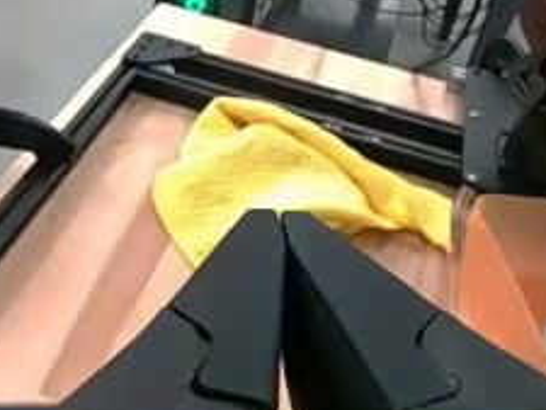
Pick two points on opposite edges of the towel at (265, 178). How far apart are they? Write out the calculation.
Actual size ≈ 18.3 cm
Edges: (152, 185), (387, 171)
Size in pixels = √((387 - 152)² + (185 - 171)²) = 235 px
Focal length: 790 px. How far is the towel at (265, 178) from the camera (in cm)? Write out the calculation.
Depth = focal length × actual size / size in pixels = 790 × 18.3 / 235 = 61.5 cm
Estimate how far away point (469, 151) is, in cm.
68.0
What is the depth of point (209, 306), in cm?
7.5
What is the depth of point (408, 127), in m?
0.71
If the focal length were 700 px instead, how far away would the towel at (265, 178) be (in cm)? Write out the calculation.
Depth = focal length × actual size / size in pixels = 700 × 18.3 / 235 = 54.5 cm
